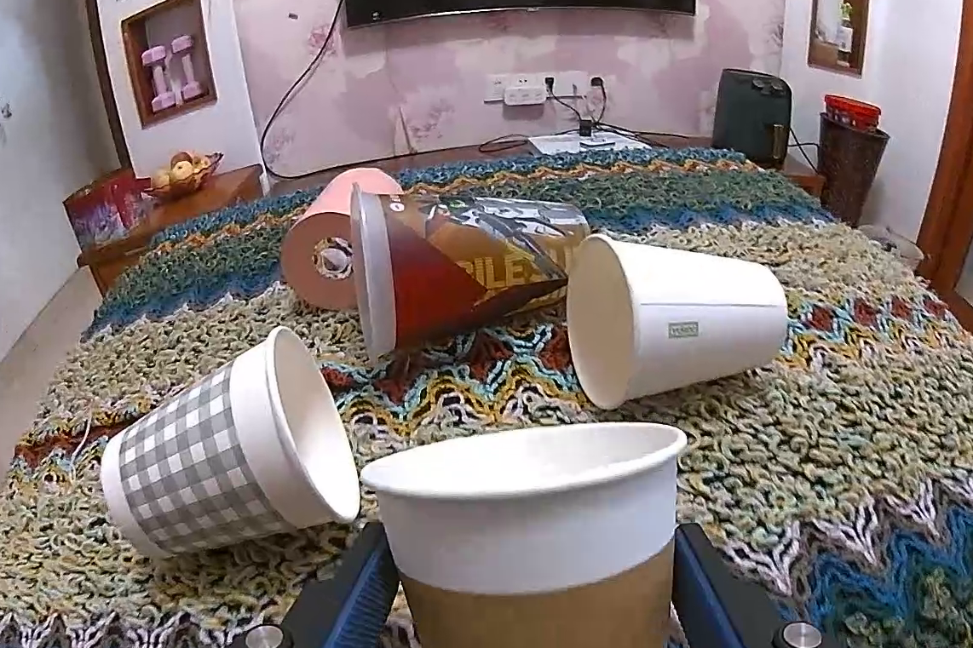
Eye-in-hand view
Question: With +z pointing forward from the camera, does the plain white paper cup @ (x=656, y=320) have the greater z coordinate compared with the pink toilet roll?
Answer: no

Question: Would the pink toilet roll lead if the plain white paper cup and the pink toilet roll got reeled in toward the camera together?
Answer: no

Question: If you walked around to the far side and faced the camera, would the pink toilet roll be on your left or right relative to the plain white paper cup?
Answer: right

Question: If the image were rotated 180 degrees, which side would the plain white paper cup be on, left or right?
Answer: left

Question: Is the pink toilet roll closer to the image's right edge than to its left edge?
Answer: no

